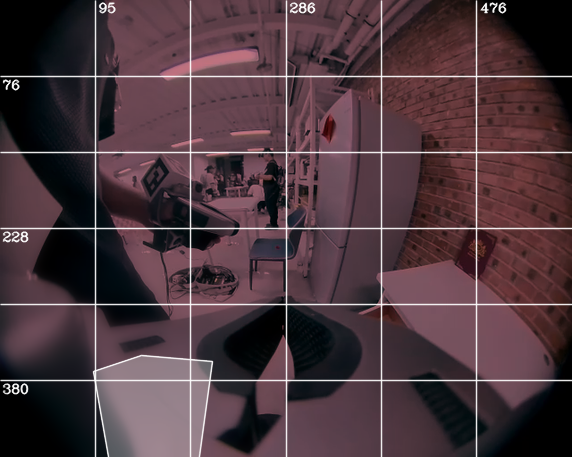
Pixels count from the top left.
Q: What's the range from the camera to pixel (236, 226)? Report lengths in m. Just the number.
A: 0.20
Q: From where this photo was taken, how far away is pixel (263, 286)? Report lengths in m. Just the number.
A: 1.32
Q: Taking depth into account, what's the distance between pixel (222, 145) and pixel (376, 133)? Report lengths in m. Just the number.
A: 4.65
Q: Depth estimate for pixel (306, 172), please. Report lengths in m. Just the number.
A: 1.59
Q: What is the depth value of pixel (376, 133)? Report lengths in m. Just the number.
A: 0.52
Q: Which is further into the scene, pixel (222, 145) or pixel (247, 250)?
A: pixel (222, 145)
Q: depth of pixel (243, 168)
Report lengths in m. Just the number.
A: 4.11
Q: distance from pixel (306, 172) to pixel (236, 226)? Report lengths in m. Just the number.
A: 1.60
